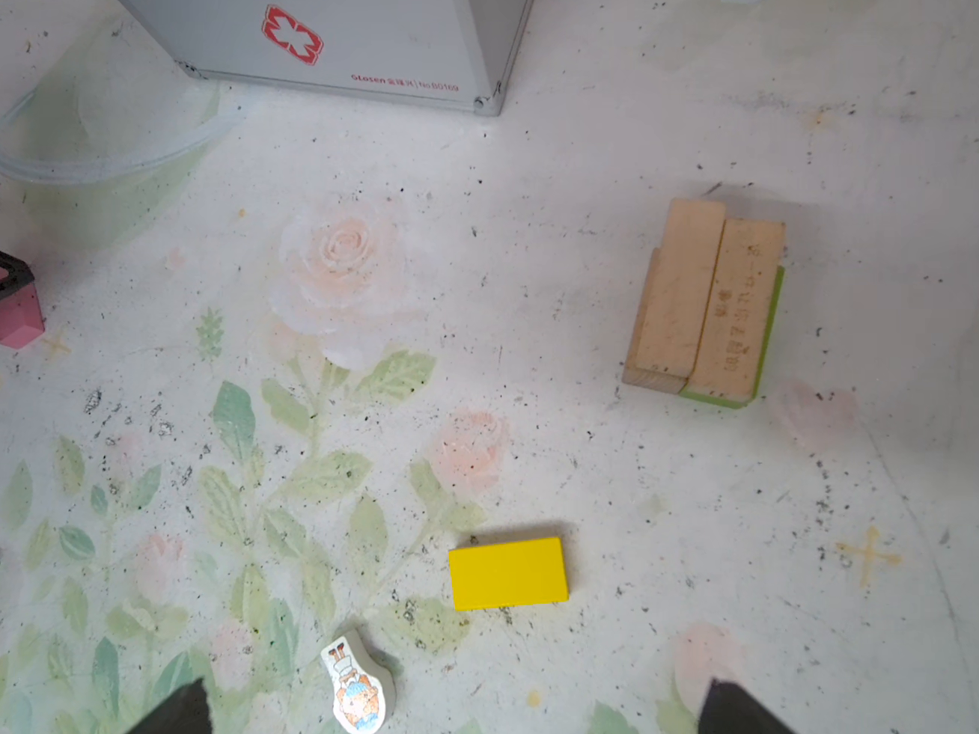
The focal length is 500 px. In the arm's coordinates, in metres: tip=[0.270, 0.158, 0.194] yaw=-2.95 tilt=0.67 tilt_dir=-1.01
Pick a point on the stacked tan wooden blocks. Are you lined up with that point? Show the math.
Stacked tan wooden blocks: at (705, 302)
Spot straight below the gripper: (543, 580)
Offset right in the picture ≈ 0.078 m
Offset up in the picture ≈ 0.119 m
Picture right, in the arm's axes = (cos(yaw), sin(yaw)) = (cos(-2.95), sin(-2.95)) = (-0.982, -0.190)
Picture up, in the arm's axes = (-sin(yaw), cos(yaw)) = (0.190, -0.982)
Move = offset right × picture right + offset up × picture up = 0.078 × (-0.982, -0.190) + 0.119 × (0.190, -0.982) = (-0.054, -0.132) m
Target = tip + move = (0.270, 0.158) + (-0.054, -0.132) = (0.216, 0.026) m
Distance to move = √((-0.054)² + (-0.132)²) = 0.143 m
Lined up (within 0.02 m)? 0.143 ≥ 0.02, so no
